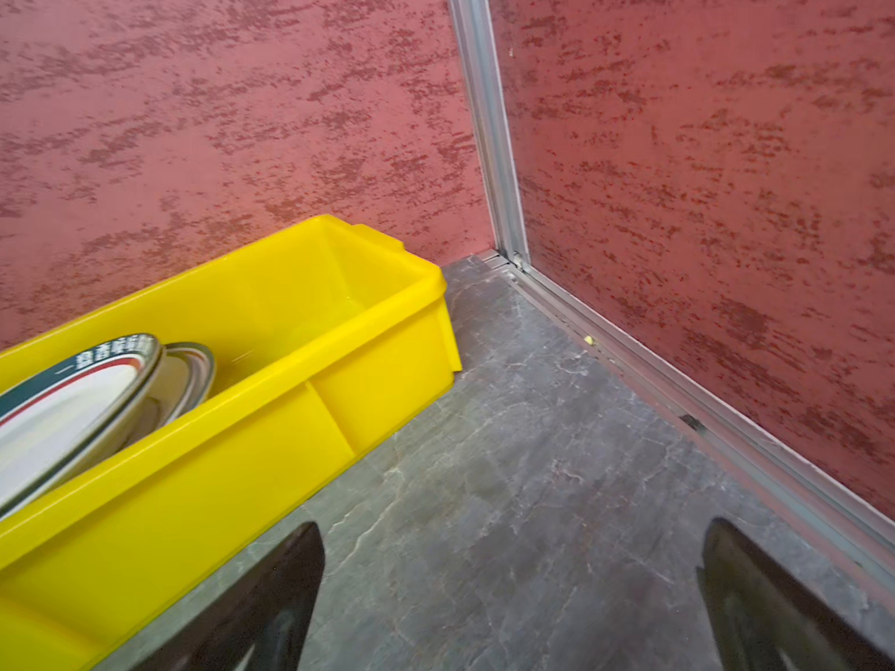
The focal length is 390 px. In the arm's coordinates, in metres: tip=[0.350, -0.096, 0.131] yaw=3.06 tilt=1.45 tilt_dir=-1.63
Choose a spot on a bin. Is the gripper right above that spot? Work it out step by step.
Bin: at (318, 372)
Where the gripper would land: below the picture
Gap right in the picture: about -0.118 m
Gap up in the picture: about 0.127 m
Picture right, in the arm's axes = (cos(yaw), sin(yaw)) = (cos(3.06), sin(3.06)) = (-0.997, 0.082)
Picture up, in the arm's axes = (-sin(yaw), cos(yaw)) = (-0.082, -0.997)
Move = gap right * picture right + gap up * picture up = -0.118 * (-0.997, 0.082) + 0.127 * (-0.082, -0.997) = (0.107, -0.136) m
New position = tip + move = (0.350, -0.096) + (0.107, -0.136) = (0.457, -0.232) m
Length of the move = sqrt(0.107^2 + (-0.136)^2) = 0.173 m
Lined up (within 0.02 m)? 0.173 >= 0.02, so no
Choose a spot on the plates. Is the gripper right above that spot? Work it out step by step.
Plates: at (49, 408)
Where the gripper would land: below the picture
Gap right in the picture: about -0.347 m
Gap up in the picture: about 0.157 m
Picture right, in the arm's axes = (cos(yaw), sin(yaw)) = (cos(3.06), sin(3.06)) = (-0.997, 0.082)
Picture up, in the arm's axes = (-sin(yaw), cos(yaw)) = (-0.082, -0.997)
Move = gap right * picture right + gap up * picture up = -0.347 * (-0.997, 0.082) + 0.157 * (-0.082, -0.997) = (0.333, -0.185) m
New position = tip + move = (0.350, -0.096) + (0.333, -0.185) = (0.683, -0.281) m
Length of the move = sqrt(0.333^2 + (-0.185)^2) = 0.381 m
Lined up (within 0.02 m)? 0.381 >= 0.02, so no
